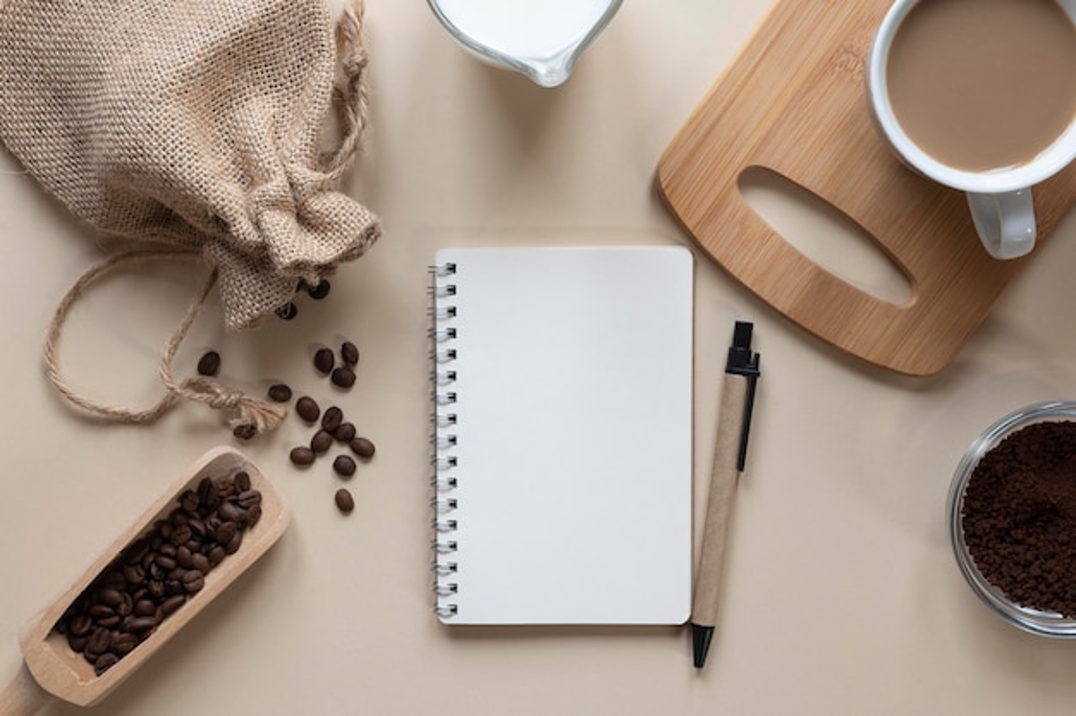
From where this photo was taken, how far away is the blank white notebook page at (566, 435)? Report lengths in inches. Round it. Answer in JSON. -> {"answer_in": 27}
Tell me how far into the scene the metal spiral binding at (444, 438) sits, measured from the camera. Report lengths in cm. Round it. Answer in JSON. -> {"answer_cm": 69}
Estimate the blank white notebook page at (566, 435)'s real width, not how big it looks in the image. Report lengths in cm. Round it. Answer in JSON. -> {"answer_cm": 10}
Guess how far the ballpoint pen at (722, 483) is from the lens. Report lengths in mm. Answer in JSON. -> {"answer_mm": 687}
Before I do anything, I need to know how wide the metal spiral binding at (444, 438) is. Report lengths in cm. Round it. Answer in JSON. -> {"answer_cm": 1}
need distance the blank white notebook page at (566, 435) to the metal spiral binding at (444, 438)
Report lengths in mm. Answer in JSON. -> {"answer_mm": 49}
